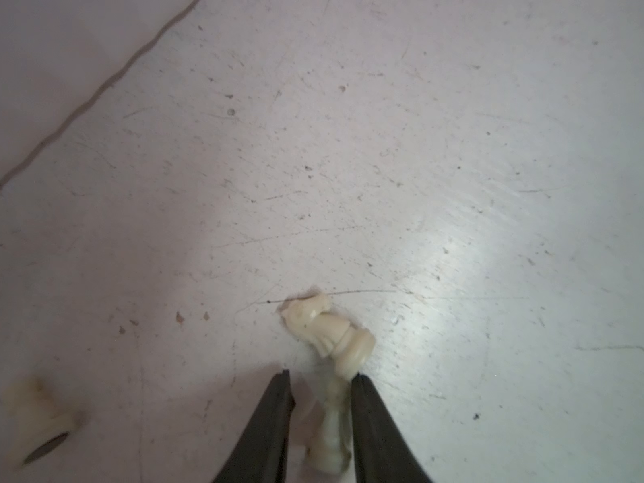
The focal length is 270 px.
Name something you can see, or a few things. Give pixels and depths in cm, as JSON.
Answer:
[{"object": "worktop", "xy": [432, 167], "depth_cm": 10.9}, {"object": "cream knight", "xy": [326, 329], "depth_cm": 9.5}]

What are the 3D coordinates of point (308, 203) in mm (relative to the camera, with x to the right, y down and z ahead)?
(-5, -14, 104)

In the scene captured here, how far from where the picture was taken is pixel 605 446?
10.6 cm

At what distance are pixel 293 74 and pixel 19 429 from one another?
14.7 cm

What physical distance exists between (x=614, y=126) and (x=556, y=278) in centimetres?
6.8

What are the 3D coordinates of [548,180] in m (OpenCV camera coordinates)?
(0.093, -0.023, 0.112)

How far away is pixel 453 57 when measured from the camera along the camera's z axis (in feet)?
0.369

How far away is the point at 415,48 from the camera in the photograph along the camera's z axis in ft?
0.366

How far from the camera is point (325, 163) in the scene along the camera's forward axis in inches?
4.15

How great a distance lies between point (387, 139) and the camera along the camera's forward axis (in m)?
0.108

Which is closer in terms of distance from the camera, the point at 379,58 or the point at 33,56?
the point at 33,56

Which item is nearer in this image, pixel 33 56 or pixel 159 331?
pixel 33 56

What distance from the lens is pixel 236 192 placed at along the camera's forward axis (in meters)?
0.102

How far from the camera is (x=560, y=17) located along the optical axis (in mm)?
117

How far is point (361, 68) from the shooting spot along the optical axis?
0.358 ft

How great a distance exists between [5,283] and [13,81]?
0.065 m

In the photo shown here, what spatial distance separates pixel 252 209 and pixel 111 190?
0.052 m
